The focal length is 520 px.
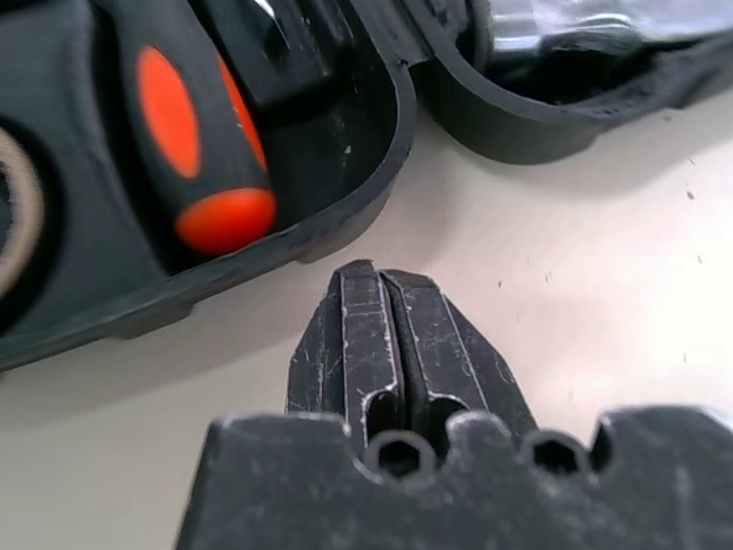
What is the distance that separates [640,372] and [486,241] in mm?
48

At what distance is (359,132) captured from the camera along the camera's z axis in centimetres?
13.0

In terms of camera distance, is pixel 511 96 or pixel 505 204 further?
pixel 505 204

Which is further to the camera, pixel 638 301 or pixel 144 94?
pixel 638 301

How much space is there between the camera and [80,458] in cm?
11.3

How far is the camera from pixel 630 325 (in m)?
0.13

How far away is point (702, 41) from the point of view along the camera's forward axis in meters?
0.12

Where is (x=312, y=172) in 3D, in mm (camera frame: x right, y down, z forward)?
(-14, -26, 132)

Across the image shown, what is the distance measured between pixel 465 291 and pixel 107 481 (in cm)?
9.3

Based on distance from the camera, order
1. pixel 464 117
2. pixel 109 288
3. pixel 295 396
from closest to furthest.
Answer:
pixel 295 396 → pixel 109 288 → pixel 464 117

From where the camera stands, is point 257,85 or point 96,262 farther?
point 257,85

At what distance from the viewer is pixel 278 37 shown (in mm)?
127

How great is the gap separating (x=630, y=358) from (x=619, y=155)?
0.180 feet

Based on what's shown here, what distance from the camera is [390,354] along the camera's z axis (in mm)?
69

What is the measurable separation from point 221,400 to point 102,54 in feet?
0.28

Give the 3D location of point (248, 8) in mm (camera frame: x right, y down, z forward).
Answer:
(-30, -68, 130)

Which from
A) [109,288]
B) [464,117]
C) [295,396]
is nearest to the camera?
[295,396]

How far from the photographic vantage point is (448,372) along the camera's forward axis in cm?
6.7

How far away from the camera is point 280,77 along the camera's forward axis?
0.412 ft

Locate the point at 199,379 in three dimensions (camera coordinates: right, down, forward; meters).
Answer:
(-0.039, 0.024, 0.120)

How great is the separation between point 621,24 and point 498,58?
30mm

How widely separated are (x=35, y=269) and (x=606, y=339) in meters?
0.13

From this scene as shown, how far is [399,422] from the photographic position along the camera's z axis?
6.7 centimetres
